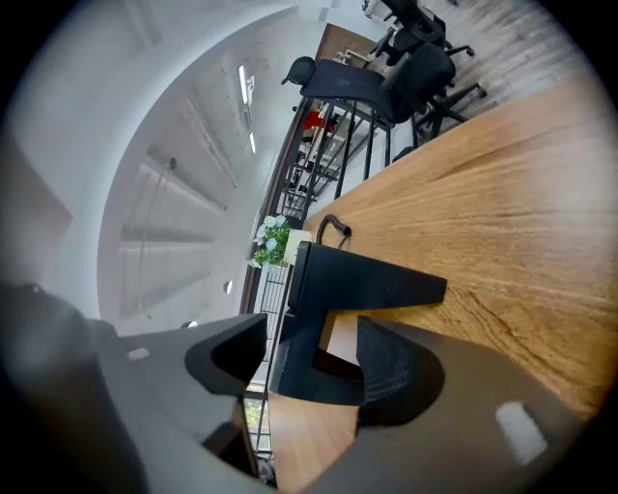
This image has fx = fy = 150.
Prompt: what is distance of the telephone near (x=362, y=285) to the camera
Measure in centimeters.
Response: 8.2 cm

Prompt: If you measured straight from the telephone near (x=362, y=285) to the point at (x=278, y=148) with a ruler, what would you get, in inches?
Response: 268.9 in

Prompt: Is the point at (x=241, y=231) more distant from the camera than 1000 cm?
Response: no

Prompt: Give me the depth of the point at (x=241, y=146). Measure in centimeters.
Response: 467.5 cm

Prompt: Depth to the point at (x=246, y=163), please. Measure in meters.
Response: 5.408 m

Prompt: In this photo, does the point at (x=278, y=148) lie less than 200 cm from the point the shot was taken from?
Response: no

